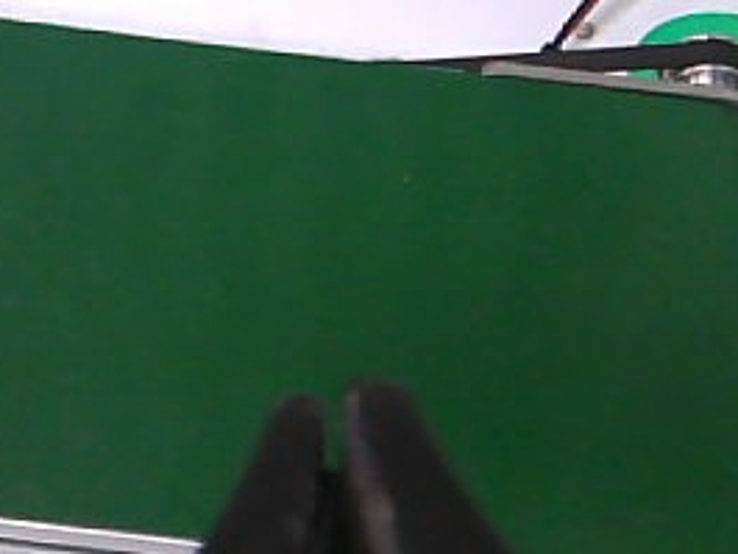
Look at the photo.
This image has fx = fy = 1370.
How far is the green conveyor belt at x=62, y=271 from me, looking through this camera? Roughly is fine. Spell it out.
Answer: Thirty-four centimetres.
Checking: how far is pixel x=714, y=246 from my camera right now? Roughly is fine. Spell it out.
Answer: Thirty-six centimetres.
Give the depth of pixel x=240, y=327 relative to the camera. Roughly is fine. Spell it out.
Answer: Thirty-three centimetres.
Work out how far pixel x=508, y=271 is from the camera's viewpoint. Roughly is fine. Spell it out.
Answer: Thirty-five centimetres.
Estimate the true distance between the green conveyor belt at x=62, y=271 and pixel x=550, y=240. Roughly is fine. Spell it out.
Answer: Twelve centimetres.
